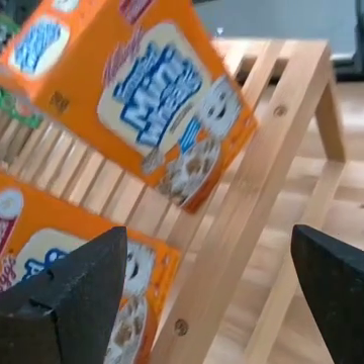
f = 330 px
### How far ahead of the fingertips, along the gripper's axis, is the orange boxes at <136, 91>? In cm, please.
about 4.2 cm

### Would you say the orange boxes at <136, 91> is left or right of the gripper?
left

